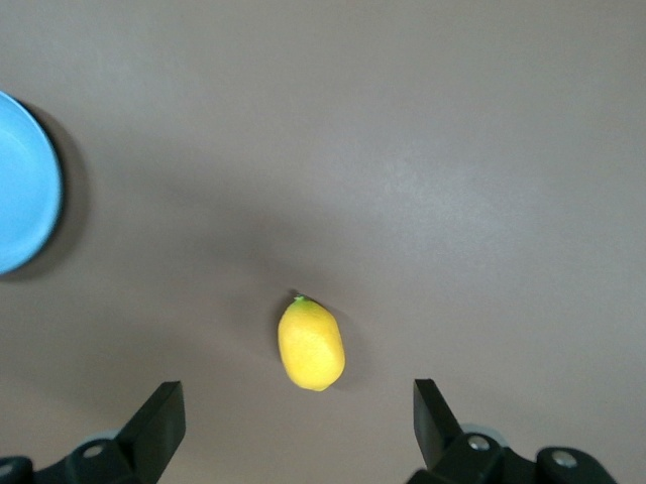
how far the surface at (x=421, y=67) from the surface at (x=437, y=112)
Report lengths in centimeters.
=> 4.5 cm.
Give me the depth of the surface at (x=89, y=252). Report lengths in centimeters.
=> 41.3 cm.
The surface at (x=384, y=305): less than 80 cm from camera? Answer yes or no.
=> Yes.
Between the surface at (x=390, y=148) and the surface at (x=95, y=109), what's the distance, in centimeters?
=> 30.2 cm.
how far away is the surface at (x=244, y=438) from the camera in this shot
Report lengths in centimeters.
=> 42.3 cm.
